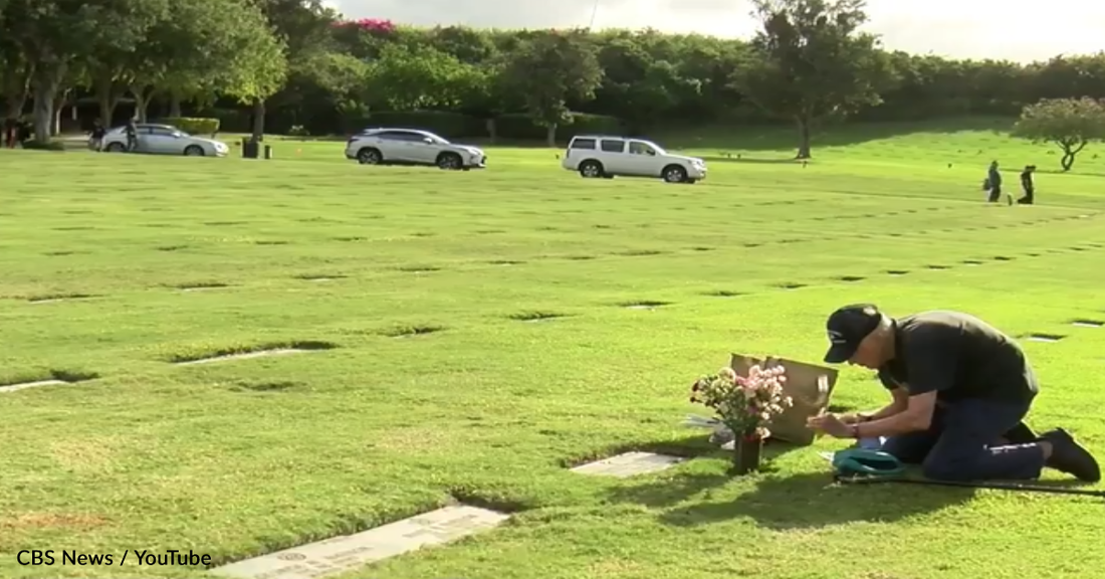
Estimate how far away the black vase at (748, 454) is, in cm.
685.5
